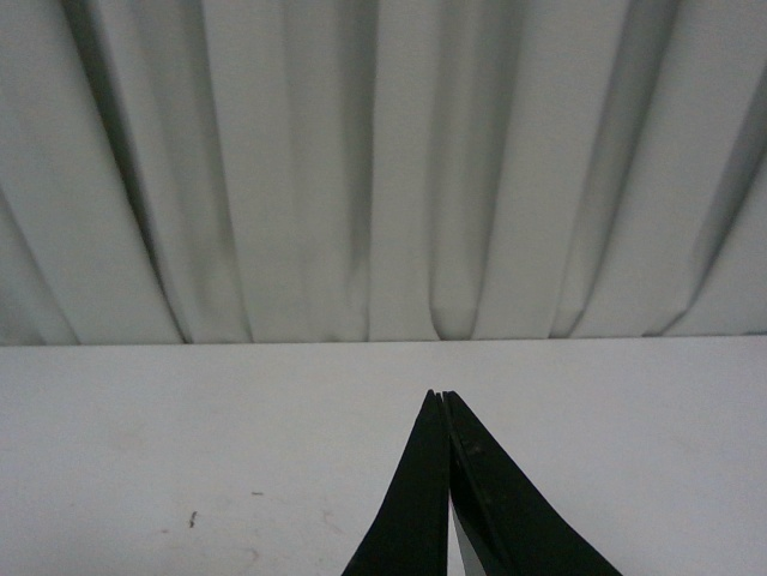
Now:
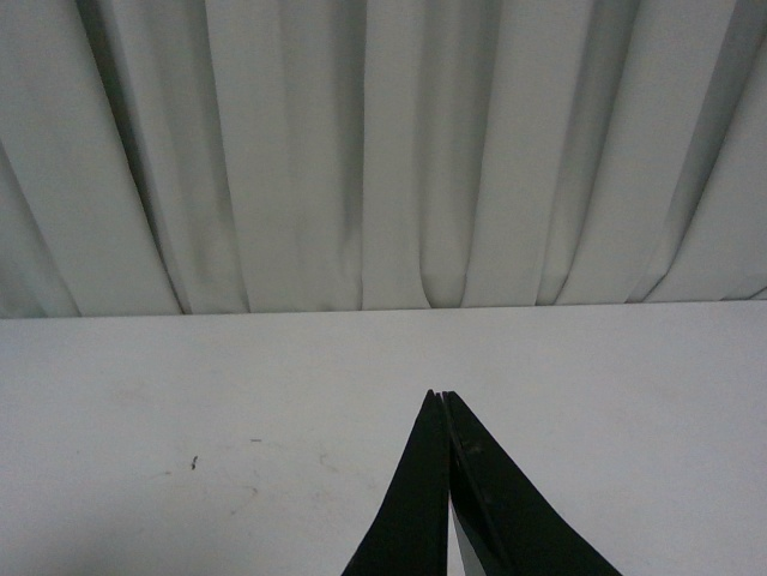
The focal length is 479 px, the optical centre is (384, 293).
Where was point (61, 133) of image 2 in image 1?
[54, 165]
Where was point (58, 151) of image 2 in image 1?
[51, 183]
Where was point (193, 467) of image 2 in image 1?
[192, 525]
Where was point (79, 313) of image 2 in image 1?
[78, 341]
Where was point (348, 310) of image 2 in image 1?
[354, 341]
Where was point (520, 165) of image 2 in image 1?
[538, 202]
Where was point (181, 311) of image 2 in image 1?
[182, 340]
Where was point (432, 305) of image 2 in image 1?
[441, 337]
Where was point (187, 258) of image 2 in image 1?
[187, 289]
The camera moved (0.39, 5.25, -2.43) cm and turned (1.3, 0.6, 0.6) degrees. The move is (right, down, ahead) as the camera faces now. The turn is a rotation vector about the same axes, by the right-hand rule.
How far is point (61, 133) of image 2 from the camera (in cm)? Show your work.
In image 1: (54, 165)
Lens distortion: small
Corrected for the turn = (54, 165) rotated by (-1.3, -0.6, -0.6) degrees = (47, 179)
Disparity in y = 179 - 133 = 46 px
Pixels from centre = 179 - 293 = -114 px
Depth = (focal length * move down - pixels from centre * move ahead) / disparity = (479 * 5.25 - (-114) * (-2.43)) / 46 = (2514.75 - 277.02) / 46 = 2237.73 / 46 = 48.6 cm
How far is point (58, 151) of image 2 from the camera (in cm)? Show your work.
In image 1: (51, 183)
Lens distortion: small
Corrected for the turn = (51, 183) rotated by (-1.3, -0.6, -0.6) degrees = (44, 197)
Disparity in y = 197 - 151 = 46 px
Pixels from centre = 197 - 293 = -96 px
Depth = (focal length * move down - pixels from centre * move ahead) / disparity = (479 * 5.25 - (-96) * (-2.43)) / 46 = (2514.75 - 233.28) / 46 = 2281.47 / 46 = 49.6 cm
